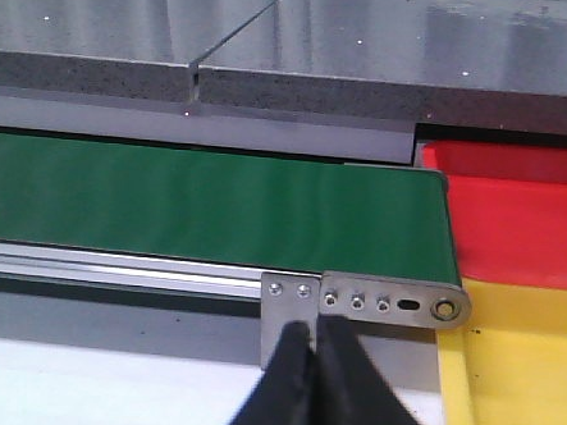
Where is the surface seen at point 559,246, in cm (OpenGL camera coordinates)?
(22.4, -2.7, -50.5)

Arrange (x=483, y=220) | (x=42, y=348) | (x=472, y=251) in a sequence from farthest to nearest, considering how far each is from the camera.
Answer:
(x=483, y=220) > (x=472, y=251) > (x=42, y=348)

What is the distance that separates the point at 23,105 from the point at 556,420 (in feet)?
1.914

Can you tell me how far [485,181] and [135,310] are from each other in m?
0.364

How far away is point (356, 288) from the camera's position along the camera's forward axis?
34.0cm

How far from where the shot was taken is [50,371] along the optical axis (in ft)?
1.233

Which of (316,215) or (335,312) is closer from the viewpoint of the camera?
(335,312)

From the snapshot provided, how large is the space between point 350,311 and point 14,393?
0.625ft

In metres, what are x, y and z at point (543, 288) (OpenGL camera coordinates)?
(0.166, -0.049, -0.400)

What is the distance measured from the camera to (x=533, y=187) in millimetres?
603

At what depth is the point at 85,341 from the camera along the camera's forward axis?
399 millimetres

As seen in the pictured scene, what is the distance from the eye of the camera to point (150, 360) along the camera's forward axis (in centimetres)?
38.4

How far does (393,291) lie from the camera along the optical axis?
1.107 ft

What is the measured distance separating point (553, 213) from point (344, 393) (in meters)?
0.524

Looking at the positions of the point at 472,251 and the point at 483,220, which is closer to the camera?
the point at 472,251

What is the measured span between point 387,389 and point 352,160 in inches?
22.52

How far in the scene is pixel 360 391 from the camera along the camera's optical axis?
8.6 centimetres

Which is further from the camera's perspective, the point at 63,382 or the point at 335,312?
the point at 63,382

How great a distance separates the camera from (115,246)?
0.363 m

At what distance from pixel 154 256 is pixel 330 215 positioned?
0.376ft

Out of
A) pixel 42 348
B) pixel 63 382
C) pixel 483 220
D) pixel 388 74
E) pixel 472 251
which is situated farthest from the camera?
pixel 388 74

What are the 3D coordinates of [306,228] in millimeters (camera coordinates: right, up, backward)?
(14, -10, -388)

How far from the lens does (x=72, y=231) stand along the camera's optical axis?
37.9cm
